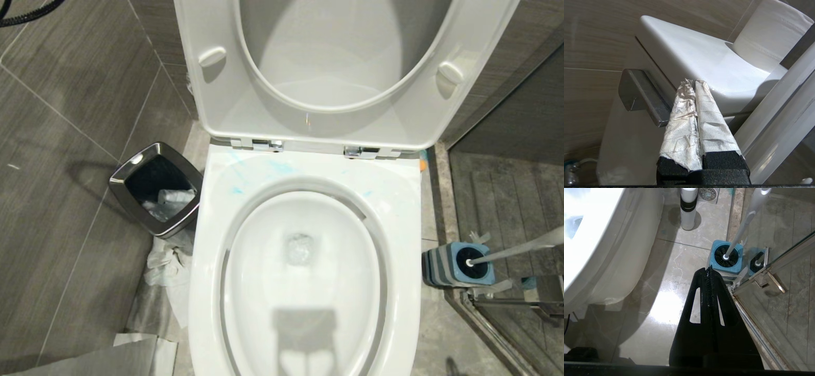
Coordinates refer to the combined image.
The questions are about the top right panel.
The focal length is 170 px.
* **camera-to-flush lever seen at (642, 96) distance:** 18 cm
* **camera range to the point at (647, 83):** 20 cm
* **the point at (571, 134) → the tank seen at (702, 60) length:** 44 cm
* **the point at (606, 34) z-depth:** 33 cm
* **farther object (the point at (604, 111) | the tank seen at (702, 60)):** the point at (604, 111)
